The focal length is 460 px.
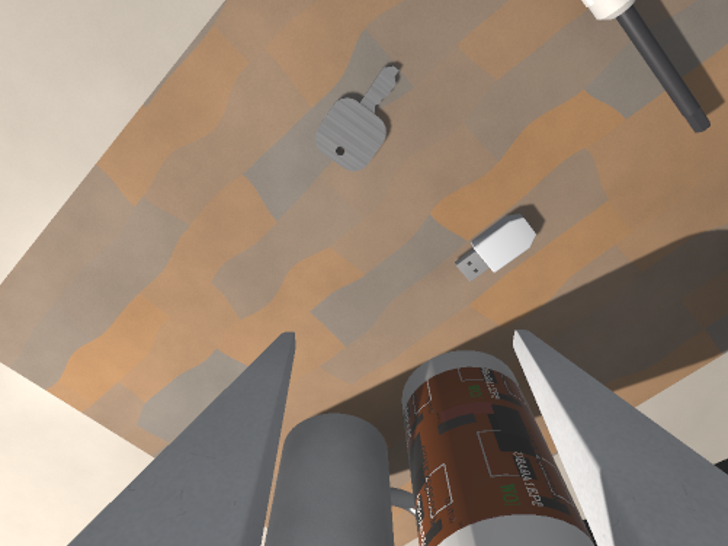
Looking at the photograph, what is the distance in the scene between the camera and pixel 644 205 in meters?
0.222

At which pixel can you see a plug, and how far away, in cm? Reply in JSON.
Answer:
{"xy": [497, 246], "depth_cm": 22.1}

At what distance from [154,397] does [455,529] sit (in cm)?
18.6

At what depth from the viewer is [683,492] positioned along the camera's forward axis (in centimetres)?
6.7

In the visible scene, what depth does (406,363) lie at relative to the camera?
0.858 ft

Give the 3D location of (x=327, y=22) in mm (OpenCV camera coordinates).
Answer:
(-15, -101, 187)

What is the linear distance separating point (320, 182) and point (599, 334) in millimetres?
171

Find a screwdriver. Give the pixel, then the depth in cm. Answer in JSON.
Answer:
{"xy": [650, 53], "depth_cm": 18.3}

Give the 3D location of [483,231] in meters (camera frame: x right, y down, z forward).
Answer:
(0.058, -0.020, 0.227)

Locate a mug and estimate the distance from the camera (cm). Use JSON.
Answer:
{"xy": [334, 490], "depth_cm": 22.9}

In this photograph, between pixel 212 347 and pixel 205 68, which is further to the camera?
pixel 212 347

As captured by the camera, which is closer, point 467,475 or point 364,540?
point 467,475

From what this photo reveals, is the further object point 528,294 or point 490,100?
point 528,294

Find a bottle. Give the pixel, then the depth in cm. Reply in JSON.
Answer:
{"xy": [483, 463], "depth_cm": 18.9}

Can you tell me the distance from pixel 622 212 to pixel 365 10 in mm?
150

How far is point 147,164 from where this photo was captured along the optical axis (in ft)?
0.694

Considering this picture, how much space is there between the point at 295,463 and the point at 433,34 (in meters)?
0.220

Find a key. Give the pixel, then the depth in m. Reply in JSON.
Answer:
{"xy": [356, 125], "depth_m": 0.202}

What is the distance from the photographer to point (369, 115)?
200 millimetres

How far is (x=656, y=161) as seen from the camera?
8.40 inches

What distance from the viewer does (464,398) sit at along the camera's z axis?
0.224m

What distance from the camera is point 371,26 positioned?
18.8cm
